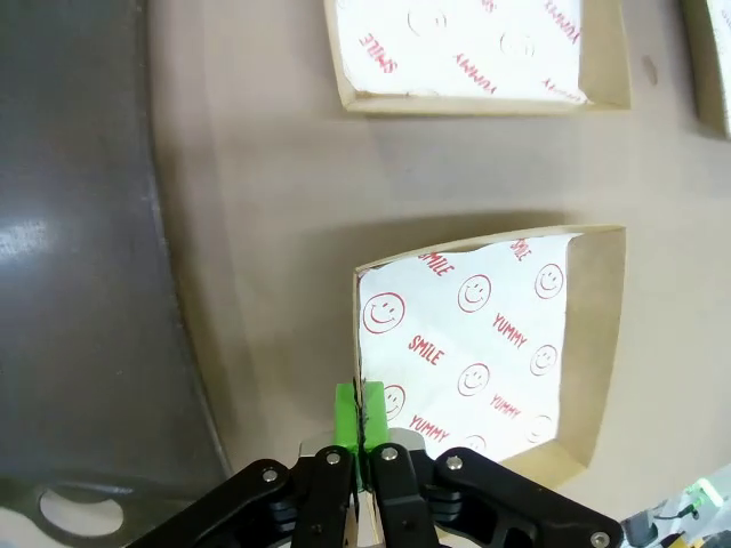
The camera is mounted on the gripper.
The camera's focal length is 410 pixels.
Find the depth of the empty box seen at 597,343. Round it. 19 centimetres
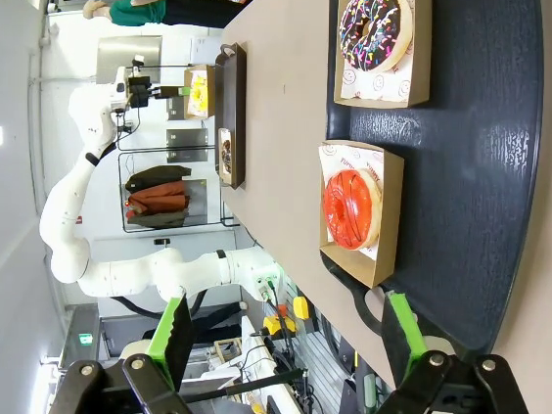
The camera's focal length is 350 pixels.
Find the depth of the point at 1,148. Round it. 242 centimetres
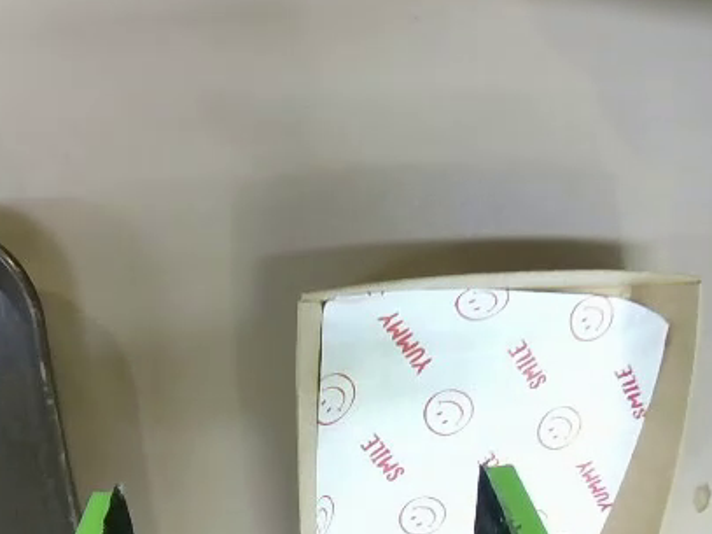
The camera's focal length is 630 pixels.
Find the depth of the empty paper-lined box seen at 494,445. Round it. 22 centimetres
